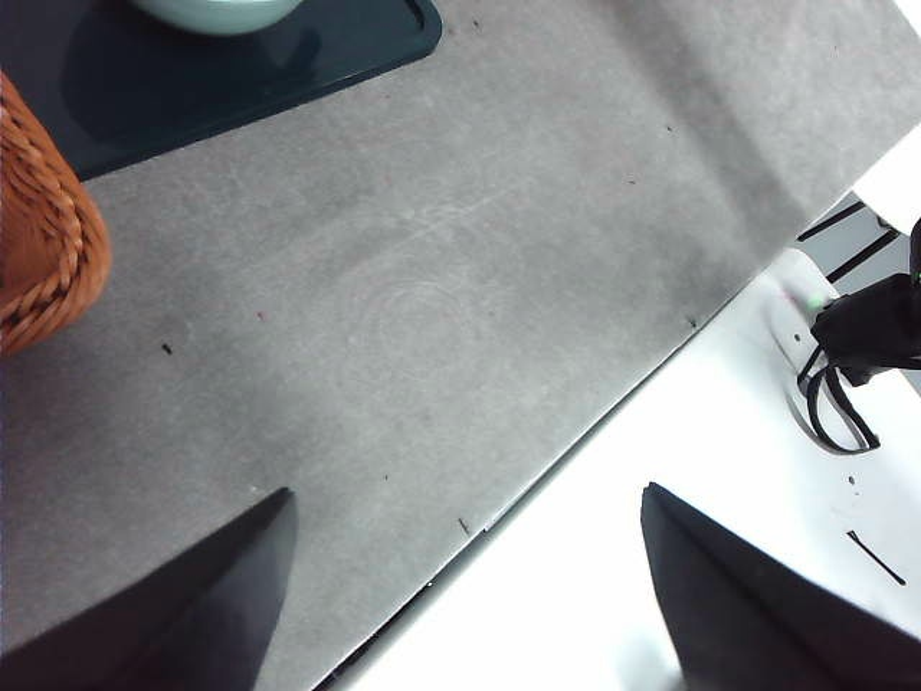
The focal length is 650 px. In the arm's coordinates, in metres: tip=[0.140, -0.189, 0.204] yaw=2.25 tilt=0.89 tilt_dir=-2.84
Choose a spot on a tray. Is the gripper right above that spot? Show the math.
Tray: pixel (218, 87)
Going straight down, the gripper lands at: (294, 594)
Error right in the picture ≈ -0.068 m
Error up in the picture ≈ 0.237 m
Picture right, in the arm's axes = (cos(yaw), sin(yaw)) = (cos(2.25), sin(2.25)) = (-0.628, 0.778)
Picture up, in the arm's axes = (-sin(yaw), cos(yaw)) = (-0.778, -0.628)
Move = error right * picture right + error up * picture up = -0.068 * (-0.628, 0.778) + 0.237 * (-0.778, -0.628) = (-0.142, -0.202) m
New position = tip + move = (0.140, -0.189) + (-0.142, -0.202) = (-0.002, -0.391) m
Distance to move = sqrt((-0.142)^2 + (-0.202)^2) = 0.247 m
Lined up (within 0.02 m)? 0.247 >= 0.02, so no
